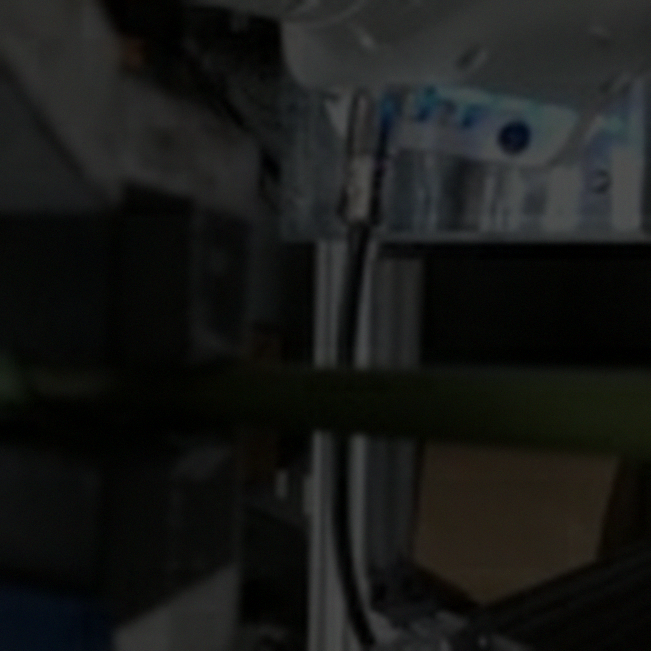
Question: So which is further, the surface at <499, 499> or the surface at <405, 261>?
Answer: surface at <499, 499>

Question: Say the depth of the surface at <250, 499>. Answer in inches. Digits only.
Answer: 65.2

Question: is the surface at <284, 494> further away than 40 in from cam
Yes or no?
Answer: Yes

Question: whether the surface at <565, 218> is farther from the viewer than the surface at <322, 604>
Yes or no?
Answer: No

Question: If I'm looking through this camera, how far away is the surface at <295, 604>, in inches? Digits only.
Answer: 63.4

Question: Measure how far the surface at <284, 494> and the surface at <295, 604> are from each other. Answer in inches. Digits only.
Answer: 8.4

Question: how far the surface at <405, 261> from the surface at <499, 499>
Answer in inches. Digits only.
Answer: 26.1

